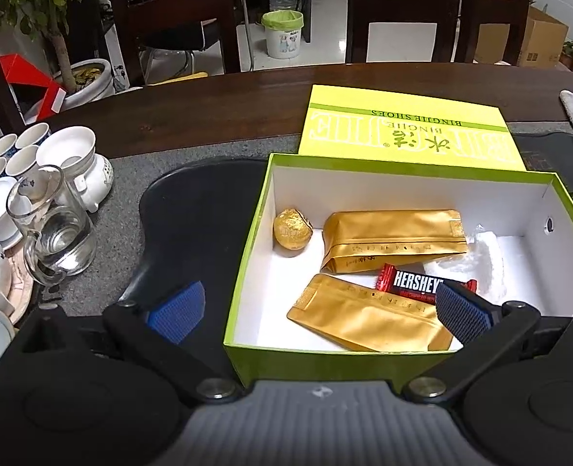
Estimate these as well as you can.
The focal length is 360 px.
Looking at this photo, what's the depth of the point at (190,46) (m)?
1.51 m

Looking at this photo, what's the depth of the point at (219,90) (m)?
0.55 m

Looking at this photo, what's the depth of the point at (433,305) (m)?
0.27 m

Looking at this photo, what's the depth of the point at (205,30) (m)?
1.46 m

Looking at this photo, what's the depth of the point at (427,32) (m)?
2.45 m

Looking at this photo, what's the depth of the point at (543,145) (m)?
0.45 m

